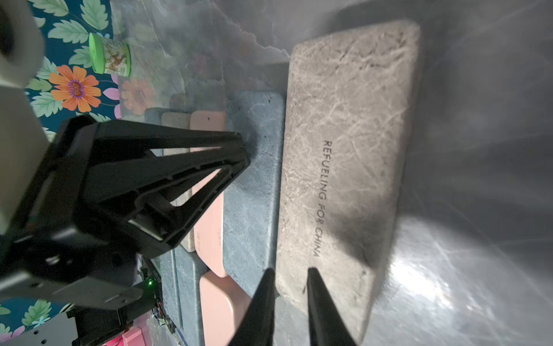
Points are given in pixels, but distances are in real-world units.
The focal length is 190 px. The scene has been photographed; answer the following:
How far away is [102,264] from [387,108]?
15.2cm

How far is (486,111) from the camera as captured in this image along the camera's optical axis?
0.090 meters

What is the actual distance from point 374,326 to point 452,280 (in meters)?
0.063

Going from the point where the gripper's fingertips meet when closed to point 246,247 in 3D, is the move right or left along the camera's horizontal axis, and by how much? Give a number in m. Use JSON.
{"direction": "left", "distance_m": 0.031}

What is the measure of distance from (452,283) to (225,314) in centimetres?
20.9

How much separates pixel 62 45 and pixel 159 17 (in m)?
0.370

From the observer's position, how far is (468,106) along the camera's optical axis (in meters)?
0.094

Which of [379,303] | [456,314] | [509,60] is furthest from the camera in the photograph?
[379,303]

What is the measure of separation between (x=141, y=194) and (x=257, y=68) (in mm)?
135

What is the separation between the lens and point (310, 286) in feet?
0.268

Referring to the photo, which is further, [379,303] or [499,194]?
[379,303]

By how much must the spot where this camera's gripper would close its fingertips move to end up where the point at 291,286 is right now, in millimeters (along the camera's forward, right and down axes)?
(39, 6, 25)

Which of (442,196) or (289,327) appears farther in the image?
(289,327)

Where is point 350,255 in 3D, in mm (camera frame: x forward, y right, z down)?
(106, 37, 44)

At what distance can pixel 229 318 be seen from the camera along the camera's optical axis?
0.210 meters

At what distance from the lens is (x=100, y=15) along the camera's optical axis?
1.574ft

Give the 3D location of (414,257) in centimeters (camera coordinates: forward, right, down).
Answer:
(11.6, 7.9, 4.9)

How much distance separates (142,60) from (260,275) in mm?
424

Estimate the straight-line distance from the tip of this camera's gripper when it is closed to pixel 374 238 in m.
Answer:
0.049

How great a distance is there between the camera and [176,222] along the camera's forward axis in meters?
0.131

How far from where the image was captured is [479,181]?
9.4 centimetres

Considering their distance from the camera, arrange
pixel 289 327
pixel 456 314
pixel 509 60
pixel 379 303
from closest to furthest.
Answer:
pixel 509 60, pixel 456 314, pixel 379 303, pixel 289 327

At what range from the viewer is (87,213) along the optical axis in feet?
0.298

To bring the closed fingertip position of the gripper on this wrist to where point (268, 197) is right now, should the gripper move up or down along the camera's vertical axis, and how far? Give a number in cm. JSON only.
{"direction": "up", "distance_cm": 3.2}

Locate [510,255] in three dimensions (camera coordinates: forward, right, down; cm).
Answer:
(9.0, 10.7, 3.8)

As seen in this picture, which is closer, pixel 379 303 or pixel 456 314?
pixel 456 314

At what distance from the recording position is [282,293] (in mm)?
141
